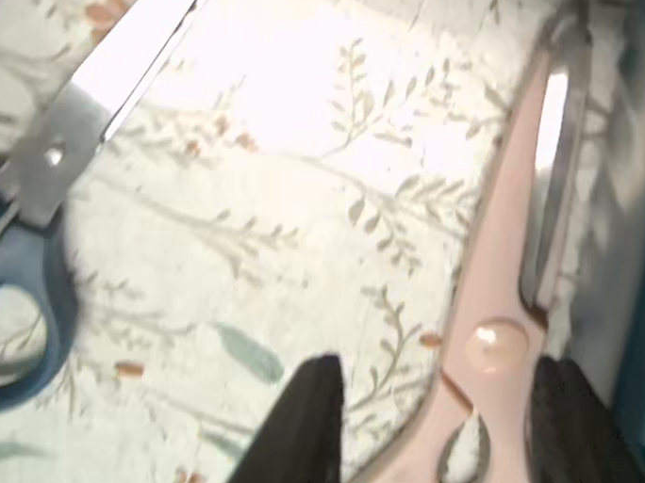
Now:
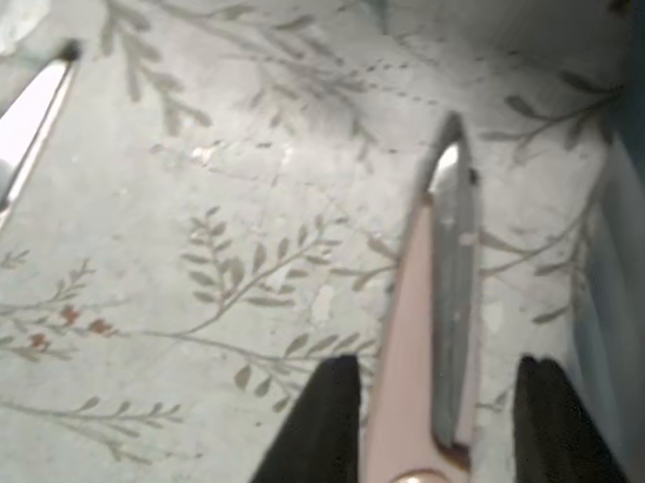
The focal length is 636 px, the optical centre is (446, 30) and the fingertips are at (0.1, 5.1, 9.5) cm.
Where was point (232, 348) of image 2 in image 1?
[351, 180]
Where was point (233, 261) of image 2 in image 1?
[367, 93]
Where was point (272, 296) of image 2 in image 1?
[394, 132]
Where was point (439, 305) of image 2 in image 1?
[541, 162]
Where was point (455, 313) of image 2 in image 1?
[554, 173]
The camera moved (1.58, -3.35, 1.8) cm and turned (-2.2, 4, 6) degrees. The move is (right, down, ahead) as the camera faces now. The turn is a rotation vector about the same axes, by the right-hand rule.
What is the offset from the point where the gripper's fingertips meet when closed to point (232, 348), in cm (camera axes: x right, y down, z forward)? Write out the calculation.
In image 1: (351, 180)
Lens distortion: small
With the camera's turn undone = (351, 180) rotated by (2.2, -4, -6) degrees = (321, 168)
Parallax in y = 168 - 348 = -180 px
Pixels from centre = 168 - 30 = 138 px
Depth = (focal length × move down - pixels from centre × move ahead) / parallax = (636 × (-3.35) - 138 × 1.8) / (-180) = (-2130.6 - 248.4) / (-180) = -2379 / (-180) = 13.2 cm
Right of the camera ≈ -4.4 cm
Down from the camera ≈ 6.2 cm
Offset = (right, down, depth) - fingertips = (-4.4, 6.2, 13.2) - (0.1, 5.1, 9.5) = (-4.5, 1.1, 3.7) cm
Between the fingers? no
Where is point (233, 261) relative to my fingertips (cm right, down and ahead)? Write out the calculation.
In image 1: (367, 93)
Lens distortion: small
With the camera's turn undone = (367, 93) rotated by (2.2, -4, -6) degrees = (328, 79)
Parallax in y = 79 - 261 = -182 px
Pixels from centre = 79 - 30 = 49 px
Depth = (focal length × move down - pixels from centre × move ahead) / parallax = (636 × (-3.35) - 49 × 1.8) / (-182) = (-2130.6 - 88.2) / (-182) = -2218.8 / (-182) = 12.2 cm
Right of the camera ≈ -4.1 cm
Down from the camera ≈ 4.1 cm
Offset = (right, down, depth) - fingertips = (-4.1, 4.1, 12.2) - (0.1, 5.1, 9.5) = (-4.2, -1.0, 2.7) cm
Between the fingers? no
